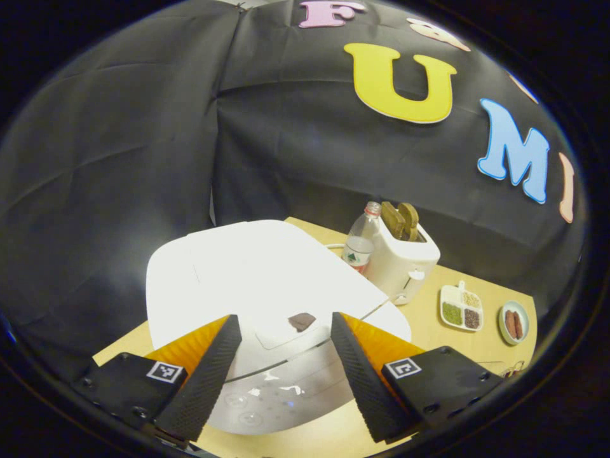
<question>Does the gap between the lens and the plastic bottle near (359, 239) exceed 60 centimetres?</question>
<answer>no</answer>
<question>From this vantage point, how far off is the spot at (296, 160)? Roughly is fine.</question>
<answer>It's 62 centimetres away.</answer>
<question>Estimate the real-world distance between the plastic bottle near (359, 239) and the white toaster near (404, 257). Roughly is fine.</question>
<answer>approx 10 centimetres</answer>
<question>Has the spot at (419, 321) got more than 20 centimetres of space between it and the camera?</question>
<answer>yes</answer>
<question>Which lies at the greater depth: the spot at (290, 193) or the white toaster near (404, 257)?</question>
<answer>the spot at (290, 193)</answer>
